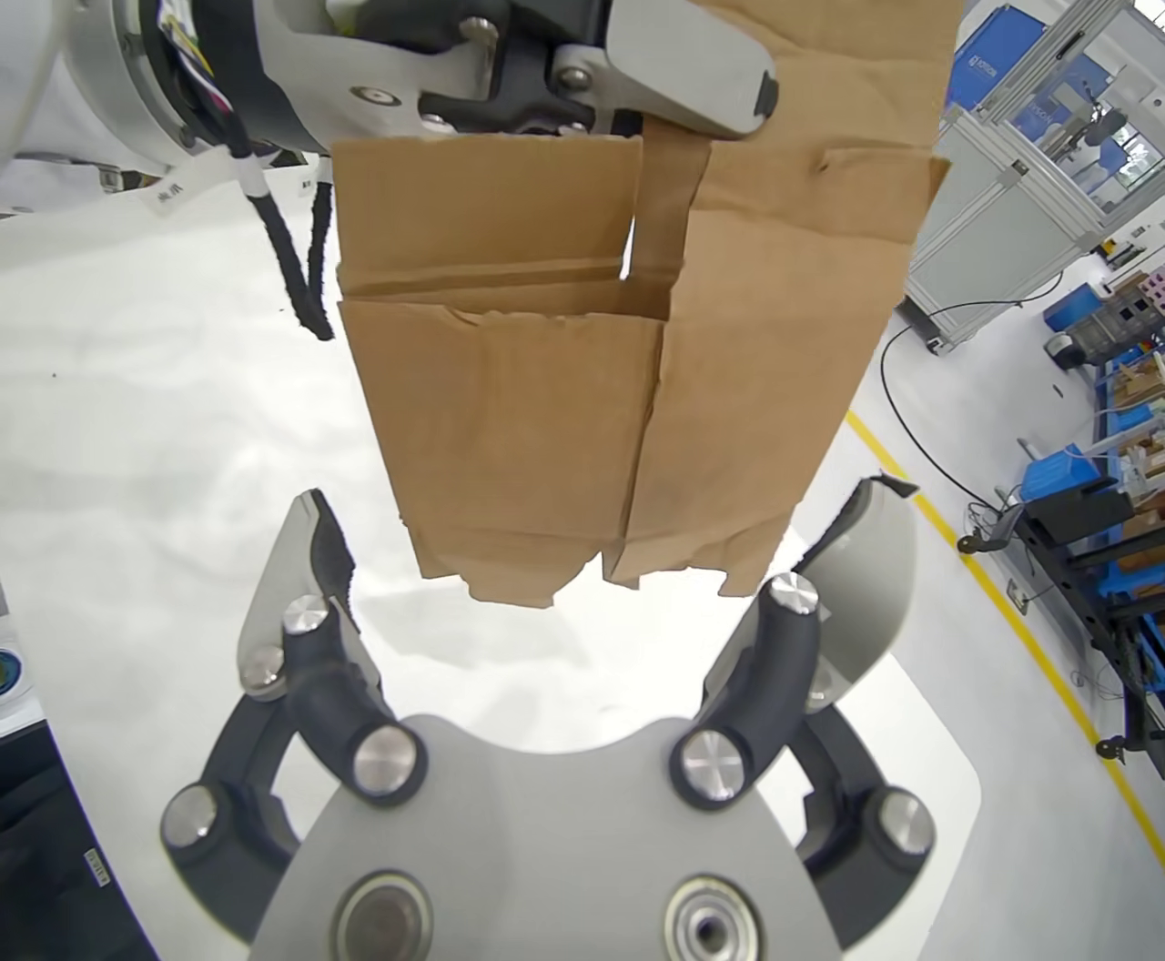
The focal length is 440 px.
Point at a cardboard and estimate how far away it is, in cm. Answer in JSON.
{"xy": [560, 411], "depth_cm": 12.5}
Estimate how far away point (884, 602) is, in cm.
7.4
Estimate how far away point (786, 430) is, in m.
0.142
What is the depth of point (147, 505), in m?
0.300
